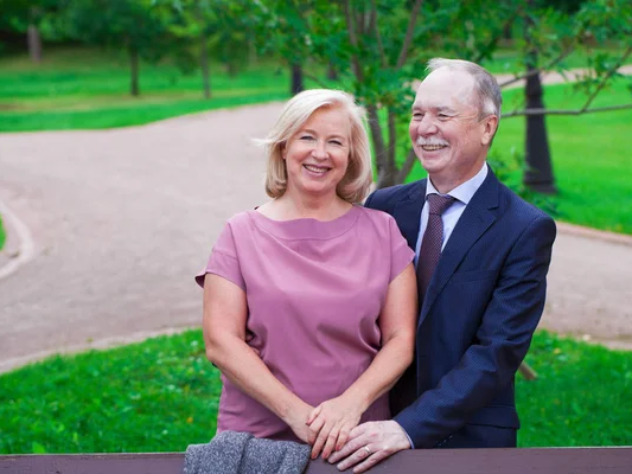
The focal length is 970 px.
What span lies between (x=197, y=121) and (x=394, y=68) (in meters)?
21.2

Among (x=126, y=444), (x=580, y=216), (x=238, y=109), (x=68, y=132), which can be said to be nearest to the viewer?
(x=126, y=444)

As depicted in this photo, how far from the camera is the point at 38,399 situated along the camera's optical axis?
6367 mm

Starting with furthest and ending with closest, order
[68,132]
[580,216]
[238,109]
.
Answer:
[238,109], [68,132], [580,216]

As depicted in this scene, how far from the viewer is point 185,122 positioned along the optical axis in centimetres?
2673

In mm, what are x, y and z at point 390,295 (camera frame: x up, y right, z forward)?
(-177, 225, 2929)

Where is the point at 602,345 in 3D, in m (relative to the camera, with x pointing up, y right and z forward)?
(-0.86, 2.28, 7.71)

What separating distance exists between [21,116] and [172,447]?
2502 cm

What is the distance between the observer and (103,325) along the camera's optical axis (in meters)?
8.54

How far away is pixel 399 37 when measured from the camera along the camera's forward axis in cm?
654

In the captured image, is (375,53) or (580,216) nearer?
(375,53)

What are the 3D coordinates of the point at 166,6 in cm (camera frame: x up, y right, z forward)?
(809, -524, 3415)

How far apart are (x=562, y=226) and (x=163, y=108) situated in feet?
66.4

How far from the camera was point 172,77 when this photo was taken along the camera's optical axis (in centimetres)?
4182

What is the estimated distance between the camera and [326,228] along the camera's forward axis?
298 centimetres

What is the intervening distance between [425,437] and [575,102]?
24443mm

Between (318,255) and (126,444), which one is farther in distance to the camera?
(126,444)

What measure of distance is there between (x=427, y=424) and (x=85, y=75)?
157ft

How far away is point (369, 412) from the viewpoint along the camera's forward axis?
293 cm

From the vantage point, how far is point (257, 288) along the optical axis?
2.81m

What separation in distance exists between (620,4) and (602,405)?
8.26ft

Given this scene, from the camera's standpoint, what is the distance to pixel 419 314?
9.79 feet

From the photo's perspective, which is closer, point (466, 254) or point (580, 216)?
point (466, 254)
